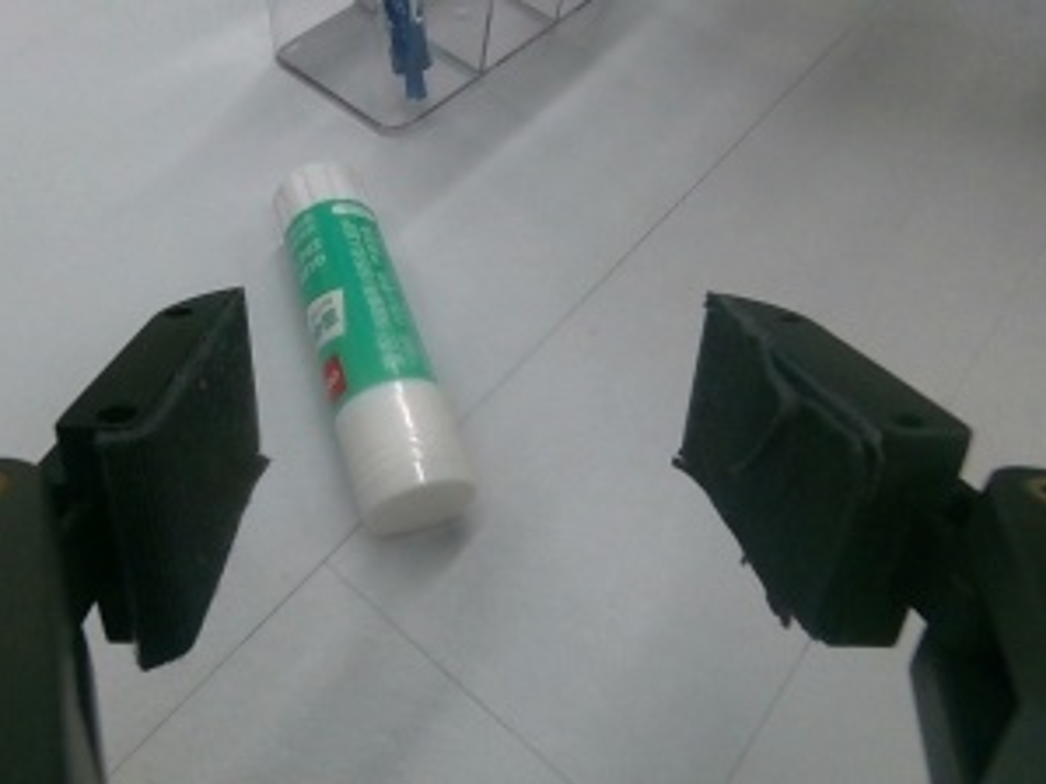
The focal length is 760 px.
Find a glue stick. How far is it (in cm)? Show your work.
Position in the image: (404, 456)
Opposite edges: (321, 361), (414, 330)
Size in the image = sqrt((414 - 321)^2 + (361 - 330)^2) = 98 px
Physical size: about 2.2 cm
Depth = focal length * physical size / size in the image = 760 * 2.2 / 98 = 17.1 cm
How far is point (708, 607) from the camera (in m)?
0.168
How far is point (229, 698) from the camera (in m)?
0.154
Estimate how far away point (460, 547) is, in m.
0.173
